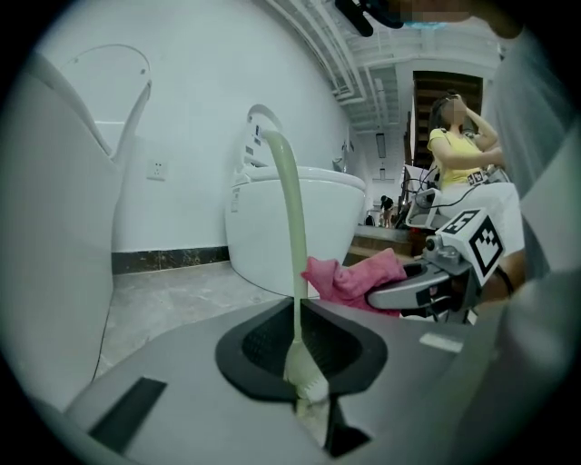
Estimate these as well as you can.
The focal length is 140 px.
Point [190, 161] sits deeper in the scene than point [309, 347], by 44.5 centimetres.
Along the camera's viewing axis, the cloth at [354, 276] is 15.6 centimetres out.
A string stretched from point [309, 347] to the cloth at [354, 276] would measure 9.9 centimetres.
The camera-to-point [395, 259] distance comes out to 15.4 centimetres.
